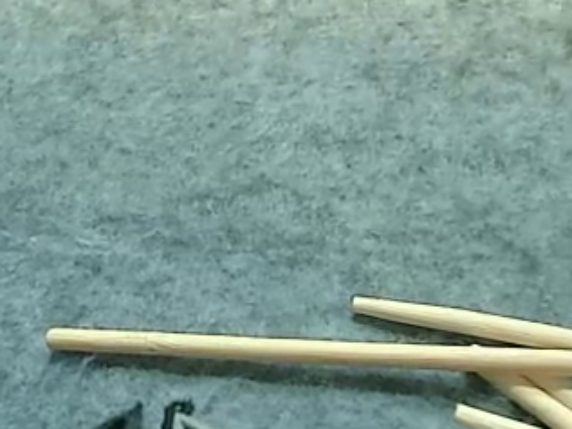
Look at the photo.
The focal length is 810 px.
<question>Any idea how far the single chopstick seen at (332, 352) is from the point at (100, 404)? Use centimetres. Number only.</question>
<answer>5.7</answer>
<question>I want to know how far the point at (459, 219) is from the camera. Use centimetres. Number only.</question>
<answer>21.2</answer>
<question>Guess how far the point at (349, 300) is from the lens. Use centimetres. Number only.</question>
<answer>20.1</answer>
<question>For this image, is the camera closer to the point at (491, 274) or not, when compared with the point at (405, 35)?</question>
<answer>yep</answer>
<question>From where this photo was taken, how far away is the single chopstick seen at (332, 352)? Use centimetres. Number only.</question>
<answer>18.6</answer>
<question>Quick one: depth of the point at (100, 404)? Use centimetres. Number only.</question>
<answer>18.8</answer>
